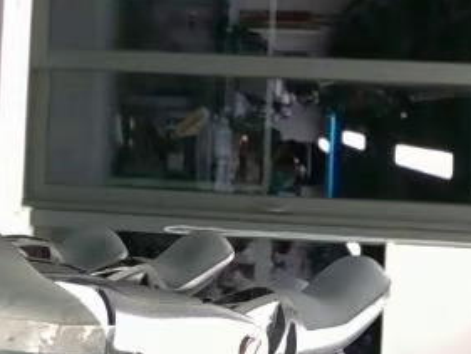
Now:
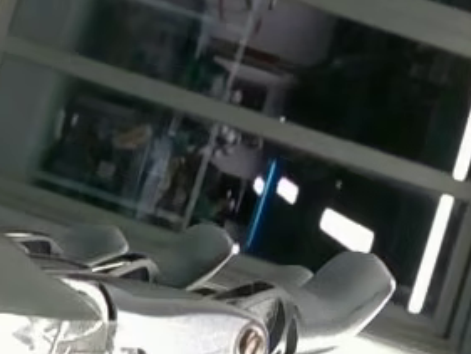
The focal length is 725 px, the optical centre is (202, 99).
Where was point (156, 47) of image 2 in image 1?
[190, 35]
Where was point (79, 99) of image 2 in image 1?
[130, 99]
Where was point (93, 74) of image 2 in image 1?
[136, 65]
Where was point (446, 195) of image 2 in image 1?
out of view
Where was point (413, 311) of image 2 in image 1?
out of view
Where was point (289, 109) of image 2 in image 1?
[337, 48]
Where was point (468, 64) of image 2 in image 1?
out of view
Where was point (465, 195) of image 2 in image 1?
out of view
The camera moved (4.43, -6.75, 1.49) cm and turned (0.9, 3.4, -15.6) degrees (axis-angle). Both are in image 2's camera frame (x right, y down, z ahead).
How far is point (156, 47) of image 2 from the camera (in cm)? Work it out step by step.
In image 1: (190, 35)
Lens distortion: small
Corrected for the turn = (190, 35) rotated by (-0.9, -3.4, 15.6) degrees = (164, 40)
Shift in x = 164 - 156 = 8 px, too small to triangulate
Depth ≈ 274.3 cm
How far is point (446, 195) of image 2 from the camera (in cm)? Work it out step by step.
In image 1: out of view, so can't triangulate
Depth ≈ 257.9 cm
